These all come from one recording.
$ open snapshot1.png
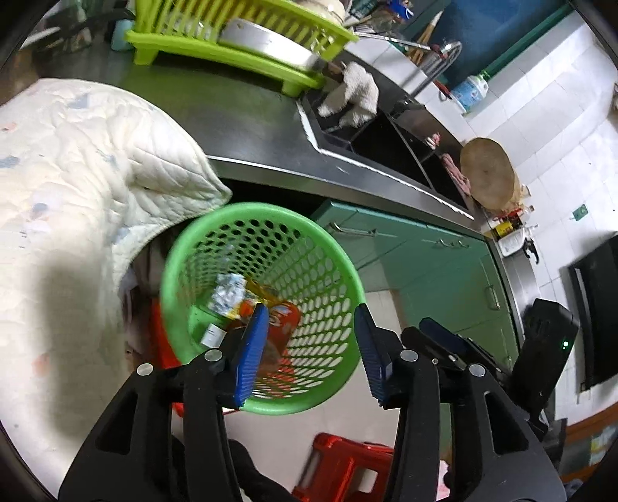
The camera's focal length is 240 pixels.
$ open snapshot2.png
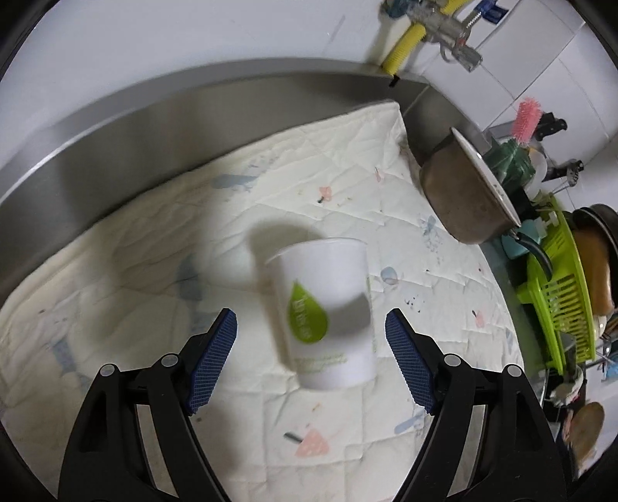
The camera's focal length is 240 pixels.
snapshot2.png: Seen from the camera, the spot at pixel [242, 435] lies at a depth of 12.0 cm.
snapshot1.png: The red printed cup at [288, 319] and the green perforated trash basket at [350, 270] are 13.7 cm apart.
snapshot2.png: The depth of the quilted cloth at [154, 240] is 13.2 cm.
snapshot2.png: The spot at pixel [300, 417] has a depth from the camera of 14.1 cm.
